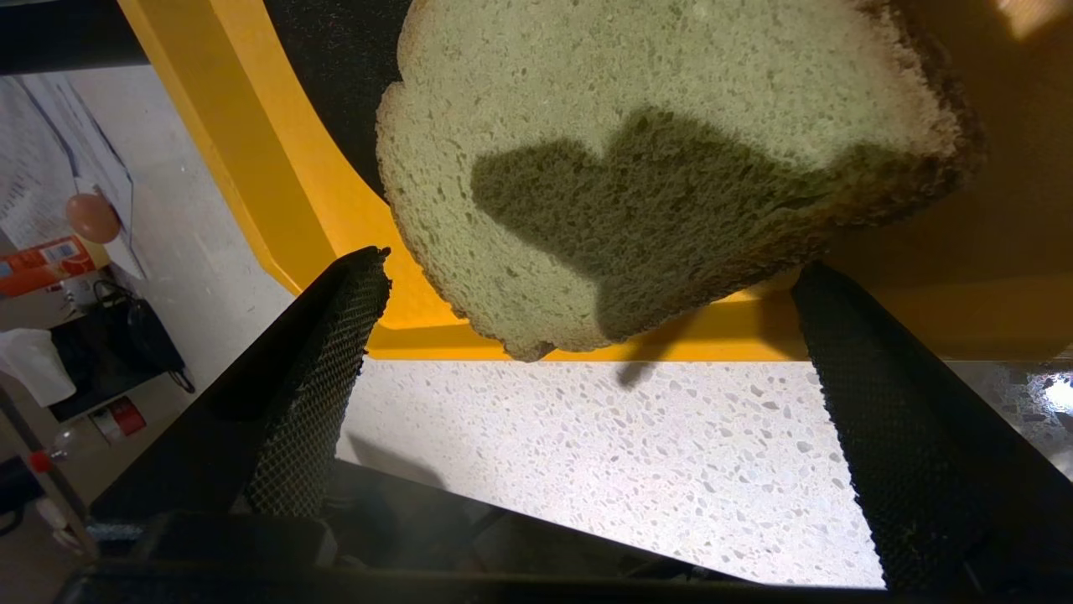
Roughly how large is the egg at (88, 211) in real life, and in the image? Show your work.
Physical span ≈ 5.7 cm
Opposite edges: (80, 194), (104, 242)
Apparent span = √((104 - 80)² + (242 - 194)²) = 54 px
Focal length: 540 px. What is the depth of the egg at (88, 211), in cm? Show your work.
Depth = focal length × physical span / apparent span = 540 × 5.7 / 54 = 57.0 cm
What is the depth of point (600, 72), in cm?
10.5
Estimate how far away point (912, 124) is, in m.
0.07
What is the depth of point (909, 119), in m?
0.07
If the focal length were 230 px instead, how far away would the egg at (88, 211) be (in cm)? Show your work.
Depth = focal length × physical span / apparent span = 230 × 5.7 / 54 = 24.3 cm
